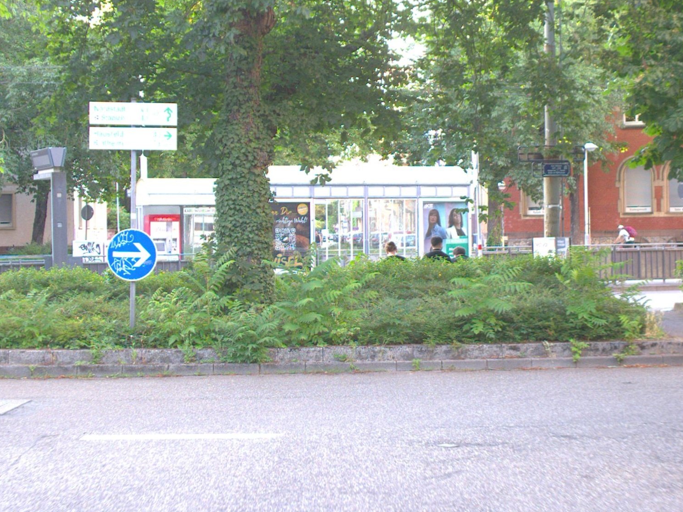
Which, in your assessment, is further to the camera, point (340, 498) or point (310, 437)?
point (310, 437)

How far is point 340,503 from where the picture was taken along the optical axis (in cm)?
871

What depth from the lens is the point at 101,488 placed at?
361 inches

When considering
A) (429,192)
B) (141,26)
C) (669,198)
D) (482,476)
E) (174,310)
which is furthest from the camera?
(669,198)

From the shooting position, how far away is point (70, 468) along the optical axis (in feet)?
32.9

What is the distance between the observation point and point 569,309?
18.2 metres

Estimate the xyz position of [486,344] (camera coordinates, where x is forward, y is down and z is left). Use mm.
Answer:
(17740, 994, -1639)

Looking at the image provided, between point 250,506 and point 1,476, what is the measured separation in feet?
6.43

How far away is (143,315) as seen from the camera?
1939cm

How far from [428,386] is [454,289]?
5.10 metres

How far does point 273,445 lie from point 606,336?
25.2ft

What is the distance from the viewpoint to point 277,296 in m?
19.9

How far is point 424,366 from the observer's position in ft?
57.3

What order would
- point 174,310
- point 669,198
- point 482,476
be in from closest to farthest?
1. point 482,476
2. point 174,310
3. point 669,198

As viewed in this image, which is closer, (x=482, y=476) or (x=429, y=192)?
(x=482, y=476)

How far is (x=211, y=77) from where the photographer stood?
2195cm

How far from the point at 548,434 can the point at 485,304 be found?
668 cm

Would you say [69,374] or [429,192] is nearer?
[69,374]

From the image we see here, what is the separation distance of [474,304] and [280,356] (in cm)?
281

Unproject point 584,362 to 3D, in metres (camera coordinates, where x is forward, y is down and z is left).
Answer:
(17.61, 1.19, -2.72)

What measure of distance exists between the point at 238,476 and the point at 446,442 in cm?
205

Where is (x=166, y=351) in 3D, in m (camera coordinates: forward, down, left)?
(17.81, 1.08, 1.98)

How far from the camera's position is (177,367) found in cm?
1748
